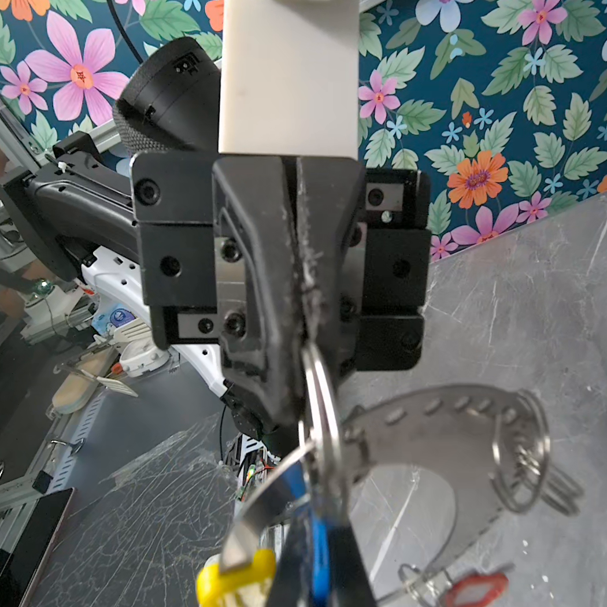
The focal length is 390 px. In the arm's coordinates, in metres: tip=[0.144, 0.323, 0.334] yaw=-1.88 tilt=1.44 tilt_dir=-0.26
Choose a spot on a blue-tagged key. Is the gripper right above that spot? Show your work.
Blue-tagged key: pixel (317, 576)
Spot straight below the gripper: below the picture
Error right in the picture ≈ 0.008 m
Error up in the picture ≈ -0.018 m (measured in the arm's xy plane; from this camera angle, the point appears above the landing spot)
Picture right, in the arm's axes = (cos(yaw), sin(yaw)) = (cos(-1.88), sin(-1.88)) = (-0.304, -0.953)
Picture up, in the arm's axes = (-sin(yaw), cos(yaw)) = (0.953, -0.304)
Move = error right · picture right + error up · picture up = 0.008 · (-0.304, -0.953) + (-0.018) · (0.953, -0.304) = (-0.020, -0.002) m
New position = tip + move = (0.144, 0.323) + (-0.020, -0.002) = (0.124, 0.321) m
Length of the move = √((-0.020)² + (-0.002)²) = 0.02010 m
Lined up (within 0.02 m)? 0.02010 ≥ 0.02, so no
